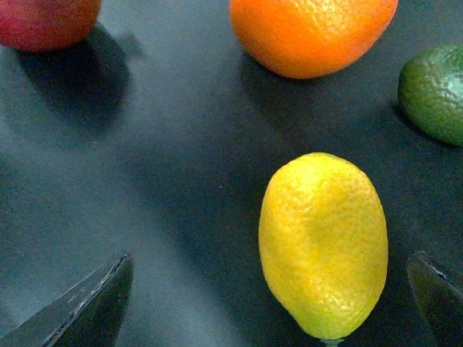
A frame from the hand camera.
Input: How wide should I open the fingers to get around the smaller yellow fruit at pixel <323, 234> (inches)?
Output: 2.2 in
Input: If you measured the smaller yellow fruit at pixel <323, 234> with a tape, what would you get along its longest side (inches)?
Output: 3.2 in
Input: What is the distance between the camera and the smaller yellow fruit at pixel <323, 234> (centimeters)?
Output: 12.7 cm
